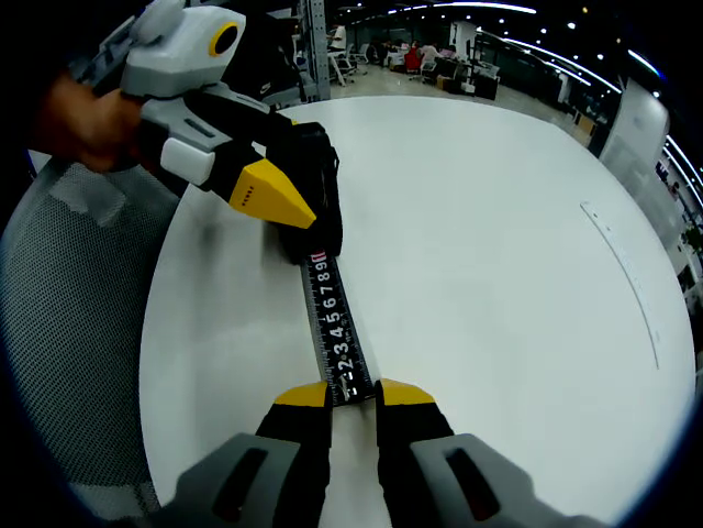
The nearer to the camera, of the blade @ column 332, row 319 and the surface at column 436, row 274, is the blade @ column 332, row 319.
The nearer to the camera, of the surface at column 478, row 306 and the surface at column 473, row 433, is the surface at column 473, row 433.
The nearer to the camera, of the surface at column 250, row 340 and the surface at column 467, row 402, is the surface at column 467, row 402.
The depth of the surface at column 406, row 364 is 13.0 cm.
The picture puts the surface at column 294, row 200 at a depth of 11.8 cm.
